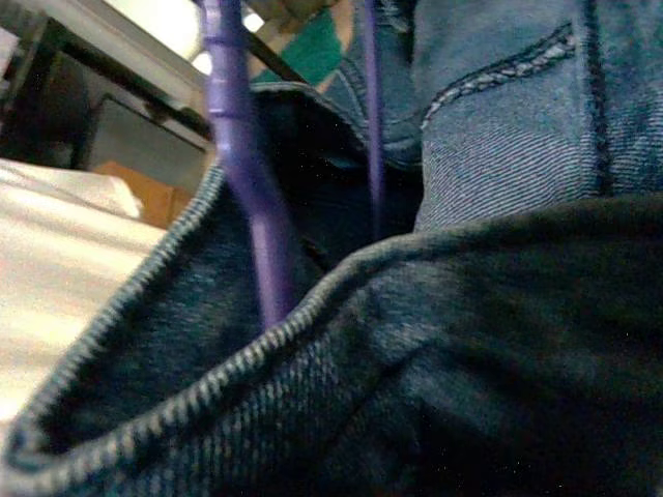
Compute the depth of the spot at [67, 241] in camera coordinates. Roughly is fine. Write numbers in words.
four hundred forty-five millimetres
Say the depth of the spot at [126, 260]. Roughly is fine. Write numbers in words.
four hundred eighty-one millimetres
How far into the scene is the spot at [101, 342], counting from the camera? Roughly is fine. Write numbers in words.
sixty-six millimetres
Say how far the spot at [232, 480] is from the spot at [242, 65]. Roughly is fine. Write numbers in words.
sixty-five millimetres
